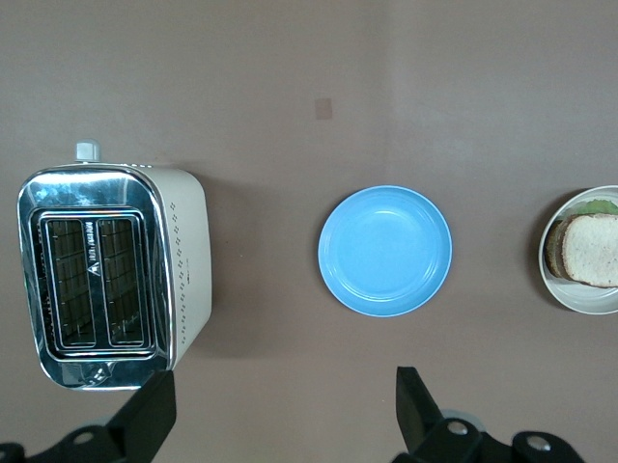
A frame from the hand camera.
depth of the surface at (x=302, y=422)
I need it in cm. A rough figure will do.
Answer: Approx. 62cm.
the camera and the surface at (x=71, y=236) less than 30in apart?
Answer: Yes.
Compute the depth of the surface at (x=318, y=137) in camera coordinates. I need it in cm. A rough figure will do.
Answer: Approx. 55cm.
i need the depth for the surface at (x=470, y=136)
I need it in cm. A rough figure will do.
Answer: Approx. 55cm.
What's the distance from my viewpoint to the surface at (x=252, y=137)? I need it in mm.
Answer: Approx. 546mm.
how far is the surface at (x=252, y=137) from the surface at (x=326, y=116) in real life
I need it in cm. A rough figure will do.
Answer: Approx. 11cm.
